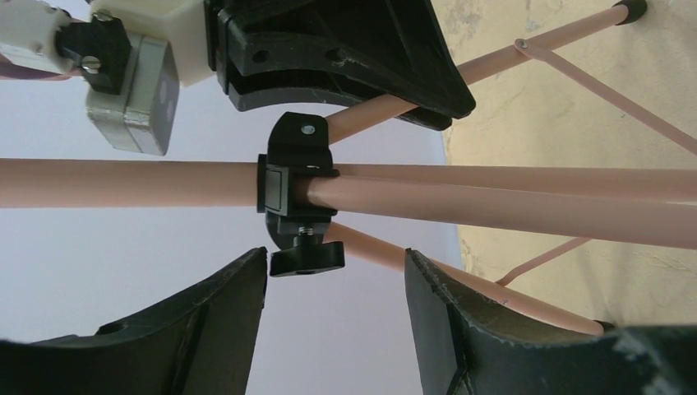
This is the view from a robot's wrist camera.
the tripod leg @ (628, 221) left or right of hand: right
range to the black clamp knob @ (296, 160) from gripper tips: 0.045 m
